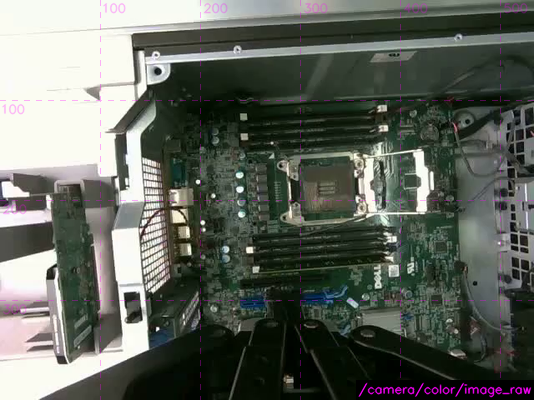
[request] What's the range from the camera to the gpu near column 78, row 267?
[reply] Roughly 31.6 cm.
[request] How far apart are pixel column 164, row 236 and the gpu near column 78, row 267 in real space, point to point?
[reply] 9.6 cm
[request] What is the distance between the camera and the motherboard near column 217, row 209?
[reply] Estimated at 35.3 cm.
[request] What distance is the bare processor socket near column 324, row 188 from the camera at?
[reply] 35.3 cm from the camera.
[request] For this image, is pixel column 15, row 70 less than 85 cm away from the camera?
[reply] yes
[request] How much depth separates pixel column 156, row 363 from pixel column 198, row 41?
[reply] I'd say 11.5 cm.
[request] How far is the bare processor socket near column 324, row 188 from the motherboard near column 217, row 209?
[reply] Just about 11.7 cm.
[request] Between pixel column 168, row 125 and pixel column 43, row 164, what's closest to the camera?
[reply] That would be pixel column 168, row 125.
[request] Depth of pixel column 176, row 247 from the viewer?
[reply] About 33.5 cm.
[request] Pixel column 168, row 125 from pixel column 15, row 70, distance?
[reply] roughly 23.5 cm
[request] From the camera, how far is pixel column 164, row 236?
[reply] It's 29.9 cm away.
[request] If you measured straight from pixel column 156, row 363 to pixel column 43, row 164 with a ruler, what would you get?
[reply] Best guess: 37.0 cm.
